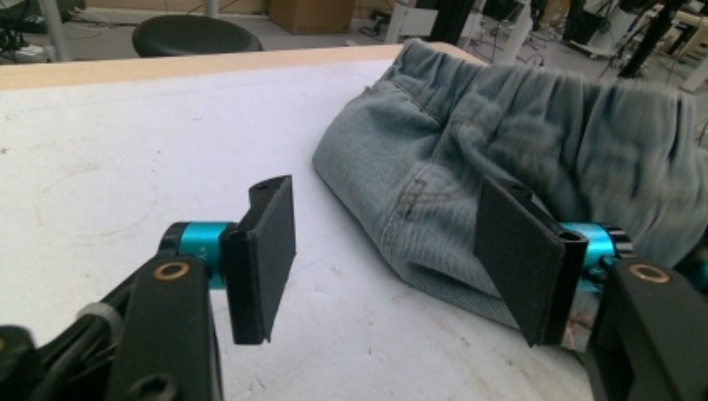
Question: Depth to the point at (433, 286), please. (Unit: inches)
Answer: 7.3 in

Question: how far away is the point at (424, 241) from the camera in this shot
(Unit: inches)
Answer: 7.1 in

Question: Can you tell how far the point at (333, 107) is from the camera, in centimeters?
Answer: 31.6 cm

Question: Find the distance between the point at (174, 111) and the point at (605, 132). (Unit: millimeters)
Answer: 260 mm

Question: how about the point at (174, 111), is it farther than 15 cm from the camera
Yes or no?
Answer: yes

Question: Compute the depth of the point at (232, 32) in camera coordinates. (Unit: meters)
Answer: 0.972 m

